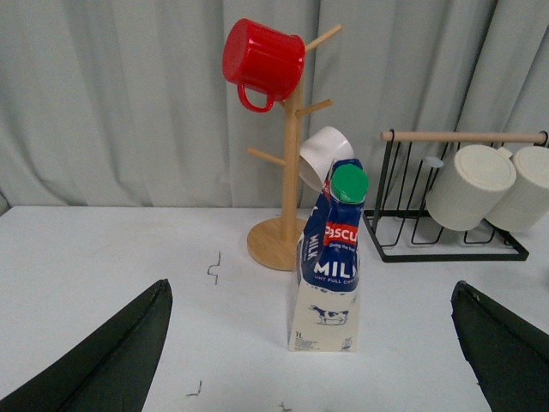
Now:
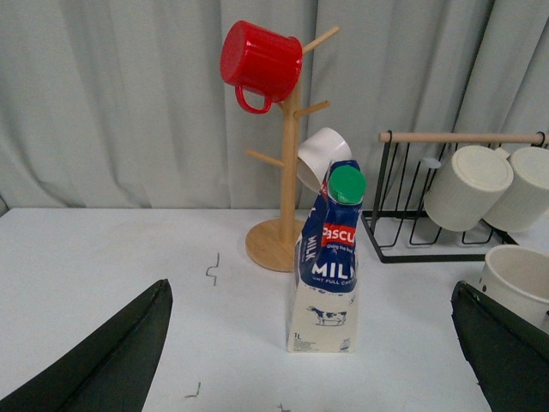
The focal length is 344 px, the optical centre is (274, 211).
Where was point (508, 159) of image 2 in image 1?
[510, 158]
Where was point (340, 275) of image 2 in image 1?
[343, 274]
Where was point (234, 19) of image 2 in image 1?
[237, 17]
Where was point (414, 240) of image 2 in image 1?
[416, 240]
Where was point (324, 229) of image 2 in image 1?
[327, 228]
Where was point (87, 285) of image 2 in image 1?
[89, 283]
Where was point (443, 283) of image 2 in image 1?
[444, 283]
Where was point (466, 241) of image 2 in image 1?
[468, 241]
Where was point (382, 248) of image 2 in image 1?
[383, 247]
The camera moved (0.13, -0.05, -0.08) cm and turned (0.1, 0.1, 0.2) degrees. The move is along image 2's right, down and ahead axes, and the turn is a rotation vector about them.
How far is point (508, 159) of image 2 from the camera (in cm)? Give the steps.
Same point in image 1: (510, 158)
Lens distortion: small
With the camera's turn undone = (510, 158) rotated by (-0.1, -0.1, -0.2) degrees = (509, 158)
Shift in x = 509 - 508 = 1 px, too small to triangulate
Depth ≈ 45.0 cm
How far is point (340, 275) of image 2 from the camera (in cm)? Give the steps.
Same point in image 1: (343, 274)
Lens distortion: small
With the camera's turn undone = (343, 274) rotated by (-0.1, -0.1, -0.2) degrees = (343, 274)
Shift in x = 343 - 340 = 3 px, too small to triangulate
Depth ≈ 31.0 cm
